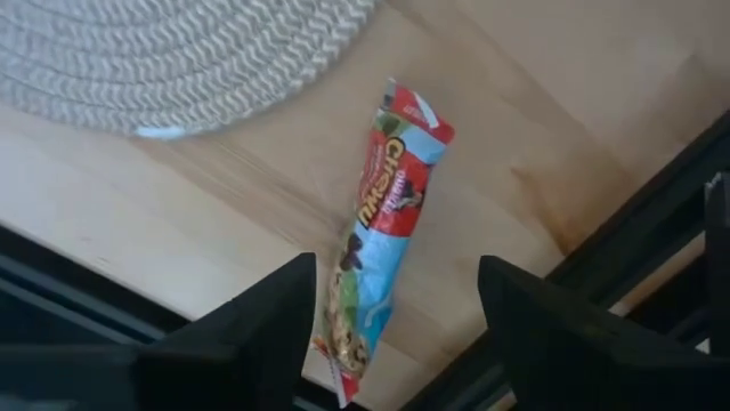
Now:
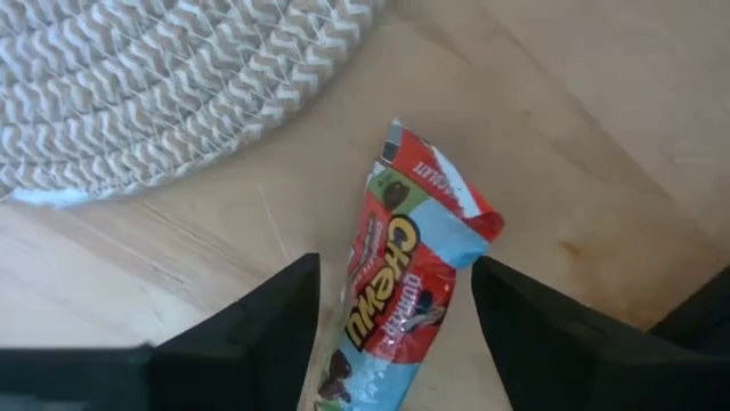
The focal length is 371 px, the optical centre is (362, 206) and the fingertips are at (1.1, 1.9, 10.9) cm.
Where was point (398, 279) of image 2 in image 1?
[391, 176]
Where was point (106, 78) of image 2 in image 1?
[202, 50]
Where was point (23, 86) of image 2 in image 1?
[151, 57]
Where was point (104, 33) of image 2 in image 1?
[203, 21]
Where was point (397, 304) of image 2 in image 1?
[391, 192]
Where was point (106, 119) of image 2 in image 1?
[201, 78]
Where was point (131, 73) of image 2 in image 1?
[219, 47]
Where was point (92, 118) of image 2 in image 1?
[192, 77]
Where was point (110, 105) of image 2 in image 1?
[203, 68]
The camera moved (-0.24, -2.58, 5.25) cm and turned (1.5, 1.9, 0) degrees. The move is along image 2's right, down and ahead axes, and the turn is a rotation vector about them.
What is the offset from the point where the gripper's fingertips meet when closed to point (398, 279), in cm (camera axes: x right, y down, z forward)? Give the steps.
Match in image 1: (391, 176)
Lens distortion: small
With the camera's turn undone = (391, 176) rotated by (-1.5, -1.9, 0) degrees = (379, 186)
Parallax in y = 186 − 279 = -93 px
Pixels from centre = 186 − 206 = -20 px
Depth = (focal length × move down − pixels from centre × move ahead) / parallax = (371 × (-2.58) − (-20) × 5.25) / (-93) = (-957.18 − (-105)) / (-93) = -852.18 / (-93) = 9.2 cm
Right of the camera = (x − centre x) × depth / focal length = (398 − 362) × 9.2 / 371 = 0.9 cm
Down from the camera = (y − centre y) × depth / focal length = (279 − 206) × 9.2 / 371 = 1.8 cm
Offset = (right, down, depth) − fingertips = (0.9, 1.8, 9.2) − (1.1, 1.9, 10.9) = (-0.2, -0.1, -1.7) cm
Would the fingertips close on that exact spot? yes
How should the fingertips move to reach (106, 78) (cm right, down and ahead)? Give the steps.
Match in image 1: (202, 50)
Lens distortion: small
With the camera's turn undone = (202, 50) rotated by (-1.5, -1.9, 0) degrees = (189, 59)
Parallax in x = 189 − 106 = 83 px
Pixels from centre = 189 − 362 = -173 px
Depth = (focal length × move right − pixels from centre × move ahead) / parallax = (371 × (-0.24) − (-173) × 5.25) / 83 = (-89.04 − (-908.25)) / 83 = 819.21 / 83 = 9.9 cm
Right of the camera = (x − centre x) × depth / focal length = (106 − 362) × 9.9 / 371 = -6.8 cm
Down from the camera = (y − centre y) × depth / focal length = (78 − 206) × 9.9 / 371 = -3.4 cm
Offset = (right, down, depth) − fingertips = (-6.8, -3.4, 9.9) − (1.1, 1.9, 10.9) = (-7.9, -5.3, -1.0) cm
Would the fingertips close on that exact spot? no
